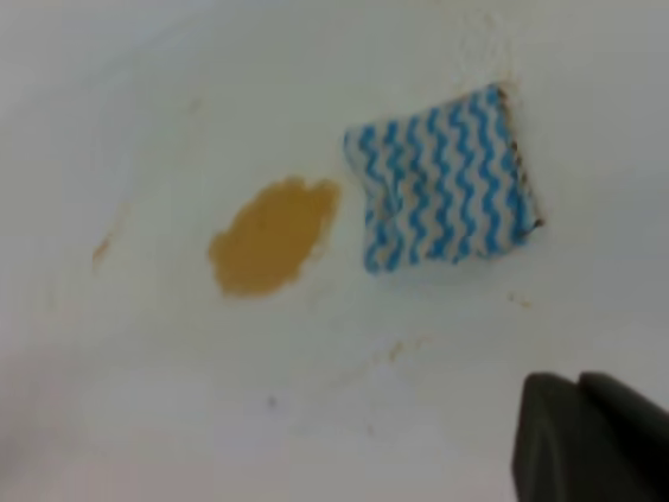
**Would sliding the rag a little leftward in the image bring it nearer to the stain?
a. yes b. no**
a. yes

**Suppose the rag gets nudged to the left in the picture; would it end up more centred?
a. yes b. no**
a. yes

